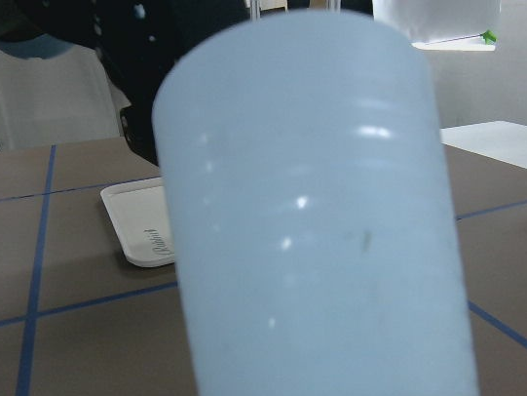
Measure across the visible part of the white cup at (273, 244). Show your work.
Actual span ≈ 6.9 cm
Edge pixels: (177, 260), (452, 215)
Span in the image = √((452 - 177)² + (260 - 215)²) = 279 px
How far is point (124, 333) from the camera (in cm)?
41.7
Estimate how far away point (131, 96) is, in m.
0.206
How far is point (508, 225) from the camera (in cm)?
59.3
